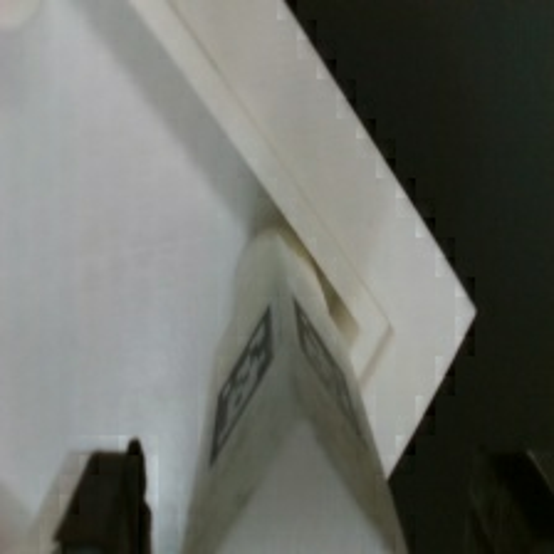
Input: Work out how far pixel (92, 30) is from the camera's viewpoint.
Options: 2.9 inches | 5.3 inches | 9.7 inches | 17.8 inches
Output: 5.3 inches
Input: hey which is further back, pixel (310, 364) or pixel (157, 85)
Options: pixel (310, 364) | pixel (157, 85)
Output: pixel (157, 85)
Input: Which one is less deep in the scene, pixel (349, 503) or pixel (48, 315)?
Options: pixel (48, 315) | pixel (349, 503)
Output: pixel (349, 503)
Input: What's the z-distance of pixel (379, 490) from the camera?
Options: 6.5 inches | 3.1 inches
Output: 3.1 inches
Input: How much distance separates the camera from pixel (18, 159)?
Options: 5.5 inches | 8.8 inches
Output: 5.5 inches
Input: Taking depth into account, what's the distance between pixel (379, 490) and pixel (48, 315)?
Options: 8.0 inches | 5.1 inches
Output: 5.1 inches
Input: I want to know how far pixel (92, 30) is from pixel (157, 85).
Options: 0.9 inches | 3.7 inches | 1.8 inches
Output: 0.9 inches
